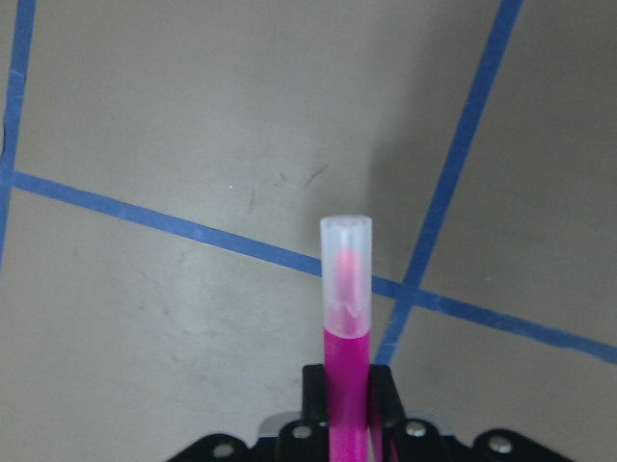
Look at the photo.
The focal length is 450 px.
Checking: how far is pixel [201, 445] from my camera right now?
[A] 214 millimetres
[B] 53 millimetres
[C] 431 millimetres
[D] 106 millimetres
D
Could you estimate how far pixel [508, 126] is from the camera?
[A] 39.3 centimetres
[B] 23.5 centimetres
B
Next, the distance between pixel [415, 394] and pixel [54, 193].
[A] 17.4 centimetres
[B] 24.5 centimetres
B
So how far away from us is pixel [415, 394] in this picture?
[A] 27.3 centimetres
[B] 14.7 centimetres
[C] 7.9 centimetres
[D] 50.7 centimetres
A
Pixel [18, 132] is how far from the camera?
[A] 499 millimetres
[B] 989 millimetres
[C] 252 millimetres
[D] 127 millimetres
C
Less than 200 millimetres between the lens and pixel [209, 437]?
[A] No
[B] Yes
B
